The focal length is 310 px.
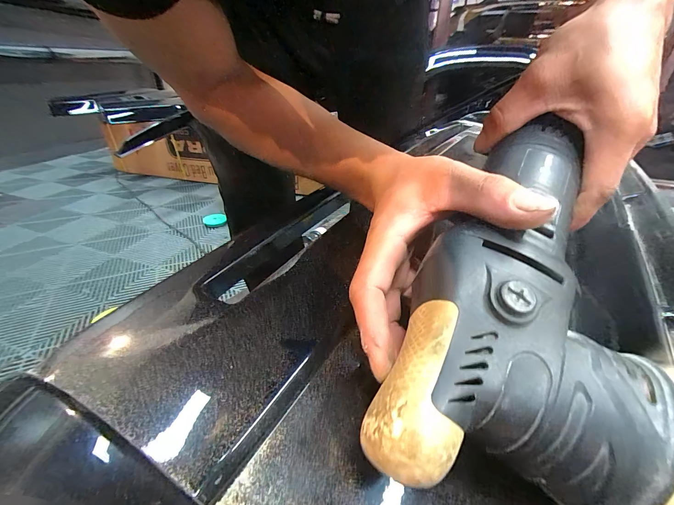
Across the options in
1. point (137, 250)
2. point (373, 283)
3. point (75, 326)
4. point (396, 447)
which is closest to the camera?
point (396, 447)

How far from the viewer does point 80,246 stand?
1.032 metres

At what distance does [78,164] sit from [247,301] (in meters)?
2.123

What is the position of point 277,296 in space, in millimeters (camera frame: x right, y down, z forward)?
(-43, 32, 222)

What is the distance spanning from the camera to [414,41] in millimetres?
435

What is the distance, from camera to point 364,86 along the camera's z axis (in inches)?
17.96

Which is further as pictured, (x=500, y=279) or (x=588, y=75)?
(x=588, y=75)

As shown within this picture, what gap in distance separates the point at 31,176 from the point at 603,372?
217.4cm

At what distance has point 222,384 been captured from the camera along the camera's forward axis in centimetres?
17.3

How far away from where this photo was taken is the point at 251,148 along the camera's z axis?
1.021 ft

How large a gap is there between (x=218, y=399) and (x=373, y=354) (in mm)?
88

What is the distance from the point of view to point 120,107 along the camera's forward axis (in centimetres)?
141.0

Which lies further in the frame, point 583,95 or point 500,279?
point 583,95

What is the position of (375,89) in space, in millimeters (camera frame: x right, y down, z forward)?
(57, -243, 457)

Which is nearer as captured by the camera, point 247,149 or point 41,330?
point 247,149

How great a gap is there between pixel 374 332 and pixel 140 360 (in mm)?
139

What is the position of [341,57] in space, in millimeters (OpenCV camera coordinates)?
(6, -279, 439)

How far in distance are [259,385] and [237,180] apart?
12.16 inches

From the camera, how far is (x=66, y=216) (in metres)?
1.271

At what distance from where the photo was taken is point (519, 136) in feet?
0.702

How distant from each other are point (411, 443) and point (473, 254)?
89 mm

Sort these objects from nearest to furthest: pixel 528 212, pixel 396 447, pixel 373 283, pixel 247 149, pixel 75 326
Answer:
pixel 396 447
pixel 528 212
pixel 373 283
pixel 247 149
pixel 75 326

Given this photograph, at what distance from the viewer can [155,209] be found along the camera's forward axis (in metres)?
1.353
